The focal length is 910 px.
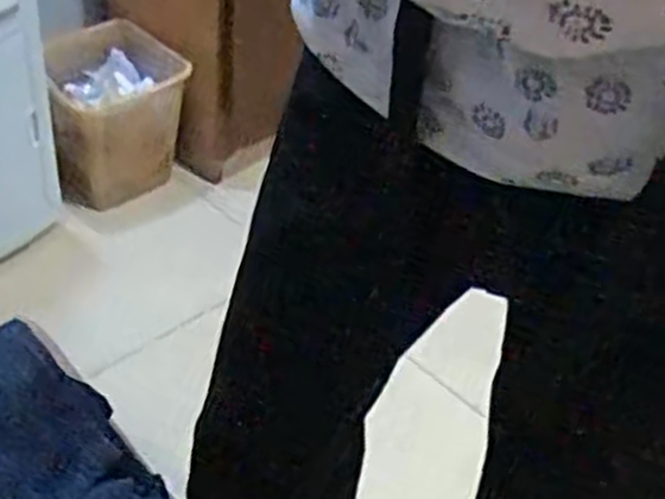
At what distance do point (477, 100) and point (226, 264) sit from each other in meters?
1.31

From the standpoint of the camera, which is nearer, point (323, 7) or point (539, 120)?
point (539, 120)

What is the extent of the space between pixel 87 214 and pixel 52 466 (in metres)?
1.17

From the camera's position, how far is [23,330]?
0.61m

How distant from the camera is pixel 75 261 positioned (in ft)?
5.32

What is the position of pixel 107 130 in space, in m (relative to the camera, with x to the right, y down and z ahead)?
(-0.413, -0.215, 1.631)

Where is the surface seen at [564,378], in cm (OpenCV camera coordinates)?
(15.2, 8.8, 63.7)

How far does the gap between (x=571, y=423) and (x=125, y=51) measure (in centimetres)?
126.5

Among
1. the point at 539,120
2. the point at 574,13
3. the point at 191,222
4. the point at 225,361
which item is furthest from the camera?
the point at 191,222

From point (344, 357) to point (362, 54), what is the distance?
9.71 inches

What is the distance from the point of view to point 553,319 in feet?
2.02

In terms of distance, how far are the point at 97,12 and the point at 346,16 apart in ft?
4.13

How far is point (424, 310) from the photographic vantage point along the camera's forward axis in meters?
0.67

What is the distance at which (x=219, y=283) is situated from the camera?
1.72 meters

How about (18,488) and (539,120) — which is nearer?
(539,120)

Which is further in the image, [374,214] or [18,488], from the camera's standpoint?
[374,214]

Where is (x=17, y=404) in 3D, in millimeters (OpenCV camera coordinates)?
(-205, 100, 564)

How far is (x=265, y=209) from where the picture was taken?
2.162ft

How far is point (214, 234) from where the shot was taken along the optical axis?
5.735ft

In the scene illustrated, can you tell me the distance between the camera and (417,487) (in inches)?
42.16

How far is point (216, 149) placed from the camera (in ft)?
5.83

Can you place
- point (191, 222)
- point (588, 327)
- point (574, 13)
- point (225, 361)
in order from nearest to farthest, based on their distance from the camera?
point (574, 13), point (588, 327), point (225, 361), point (191, 222)

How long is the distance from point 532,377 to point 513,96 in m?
0.26
